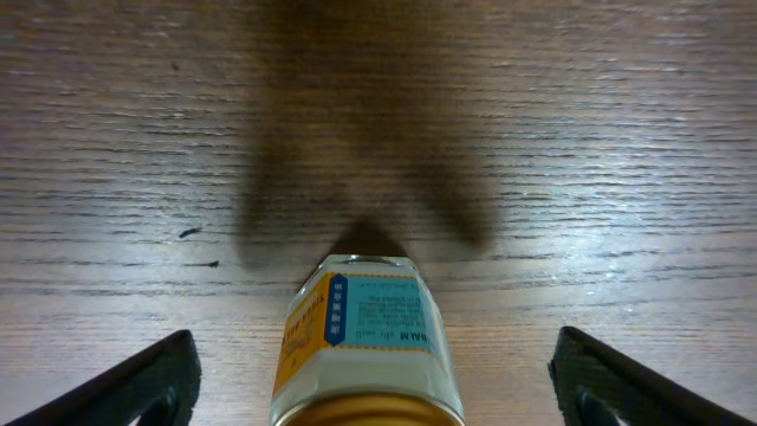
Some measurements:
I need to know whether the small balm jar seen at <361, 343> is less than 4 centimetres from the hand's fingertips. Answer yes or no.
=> yes
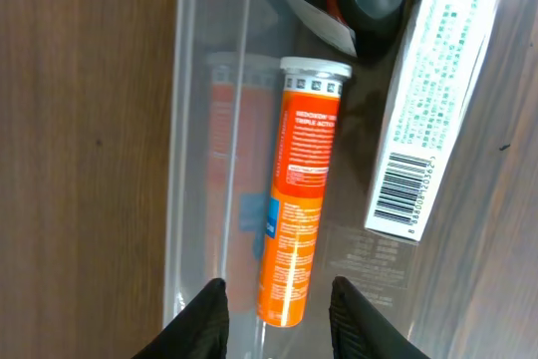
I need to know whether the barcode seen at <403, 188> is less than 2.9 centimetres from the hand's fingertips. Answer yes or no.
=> no
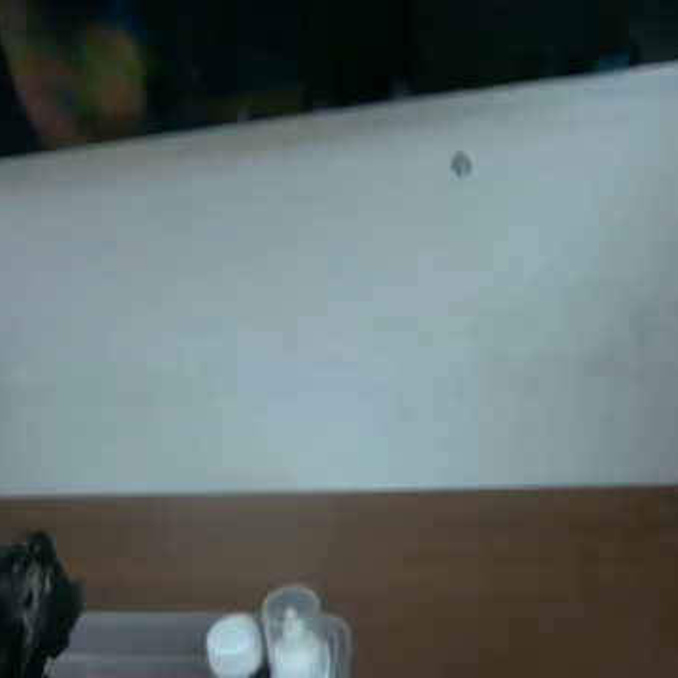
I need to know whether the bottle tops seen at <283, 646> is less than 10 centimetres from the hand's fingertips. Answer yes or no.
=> no
